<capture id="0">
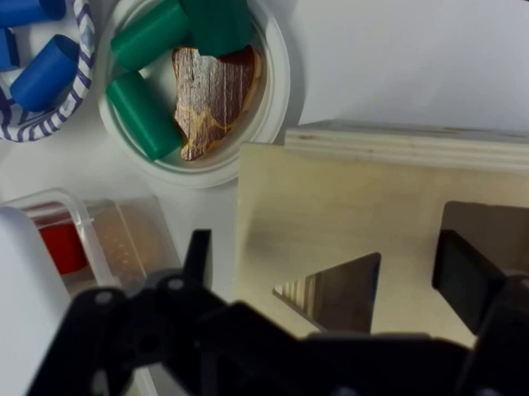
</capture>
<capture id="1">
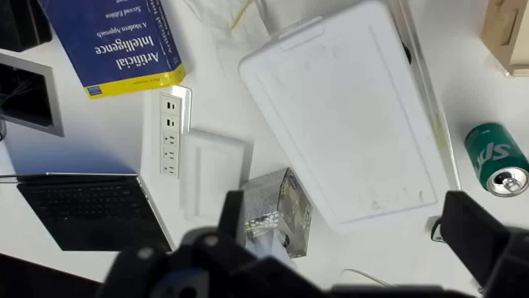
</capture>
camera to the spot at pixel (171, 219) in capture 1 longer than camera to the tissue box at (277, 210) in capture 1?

yes

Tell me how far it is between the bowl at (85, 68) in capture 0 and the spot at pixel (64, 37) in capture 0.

0.046 m

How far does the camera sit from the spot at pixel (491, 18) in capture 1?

0.489 m

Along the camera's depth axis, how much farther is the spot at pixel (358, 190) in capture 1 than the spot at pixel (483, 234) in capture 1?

0.442 m

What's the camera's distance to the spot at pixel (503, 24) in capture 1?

0.447 m

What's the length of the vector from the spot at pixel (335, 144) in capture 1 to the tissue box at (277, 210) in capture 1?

0.169 m

